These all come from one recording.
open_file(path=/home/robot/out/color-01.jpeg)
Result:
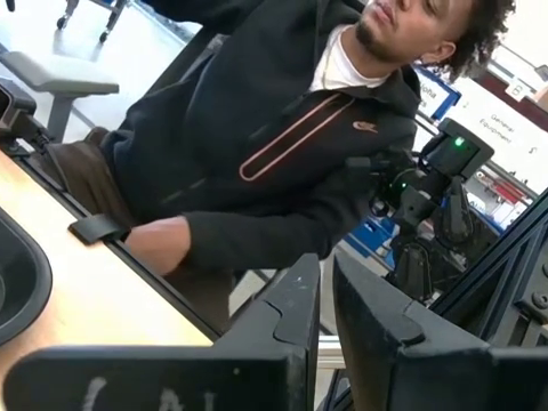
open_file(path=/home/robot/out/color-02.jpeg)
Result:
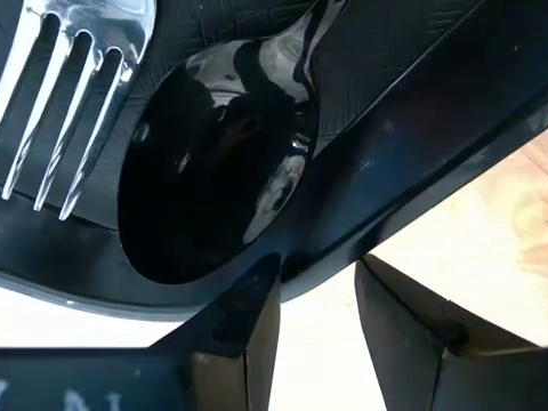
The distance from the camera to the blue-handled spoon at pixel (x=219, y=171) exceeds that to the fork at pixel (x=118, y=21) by 1.1 inches.
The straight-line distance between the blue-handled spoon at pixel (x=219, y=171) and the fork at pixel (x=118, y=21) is 1.8 inches.
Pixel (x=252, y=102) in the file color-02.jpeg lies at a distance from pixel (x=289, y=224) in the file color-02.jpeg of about 1.4 inches.
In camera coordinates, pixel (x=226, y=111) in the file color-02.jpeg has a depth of 4.1 inches.
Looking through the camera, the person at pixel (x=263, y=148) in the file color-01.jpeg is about 19.5 inches away.
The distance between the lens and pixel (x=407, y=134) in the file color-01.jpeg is 19.6 inches.
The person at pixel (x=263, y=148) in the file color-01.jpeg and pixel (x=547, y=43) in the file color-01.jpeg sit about 97.0 inches from each other.
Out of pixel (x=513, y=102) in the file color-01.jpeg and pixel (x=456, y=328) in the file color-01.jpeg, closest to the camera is pixel (x=456, y=328) in the file color-01.jpeg.
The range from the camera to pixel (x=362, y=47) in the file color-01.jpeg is 18.9 inches.
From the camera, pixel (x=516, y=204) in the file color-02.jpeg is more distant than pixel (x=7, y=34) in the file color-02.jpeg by 0.9 inches.
